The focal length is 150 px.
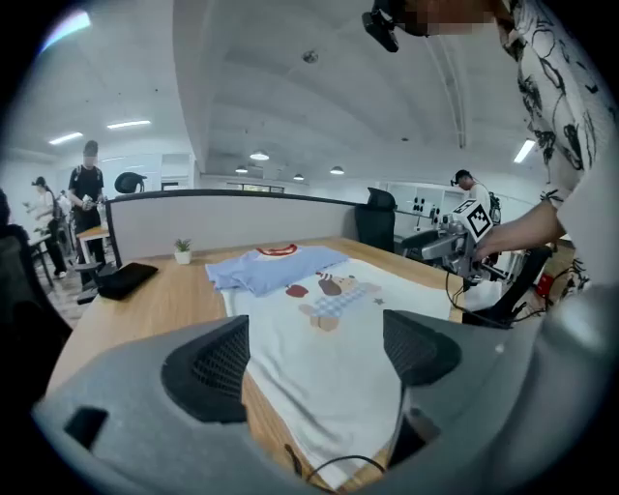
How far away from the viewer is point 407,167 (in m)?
4.37

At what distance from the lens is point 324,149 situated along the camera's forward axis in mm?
5313

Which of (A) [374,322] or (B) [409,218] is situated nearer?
(A) [374,322]

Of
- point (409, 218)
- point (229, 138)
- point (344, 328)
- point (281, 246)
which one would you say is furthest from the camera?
point (229, 138)

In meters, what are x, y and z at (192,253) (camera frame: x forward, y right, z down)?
(0.500, -0.505, 0.040)

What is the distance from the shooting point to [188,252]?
1.327 feet

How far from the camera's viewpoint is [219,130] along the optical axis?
11.090ft

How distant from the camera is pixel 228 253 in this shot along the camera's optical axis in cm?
54.7

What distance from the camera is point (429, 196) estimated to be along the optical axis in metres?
4.62

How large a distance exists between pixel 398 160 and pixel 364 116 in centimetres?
218.8

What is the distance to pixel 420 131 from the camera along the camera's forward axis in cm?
318.5

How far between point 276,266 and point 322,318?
26.6 cm

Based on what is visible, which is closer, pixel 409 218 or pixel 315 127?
pixel 409 218

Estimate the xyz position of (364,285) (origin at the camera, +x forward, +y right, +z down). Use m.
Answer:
(0.415, 0.146, 0.125)

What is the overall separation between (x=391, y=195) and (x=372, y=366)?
4.165ft

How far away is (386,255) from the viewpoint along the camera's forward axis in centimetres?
72.3

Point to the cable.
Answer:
(348, 457)

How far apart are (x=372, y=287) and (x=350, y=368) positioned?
0.876 feet
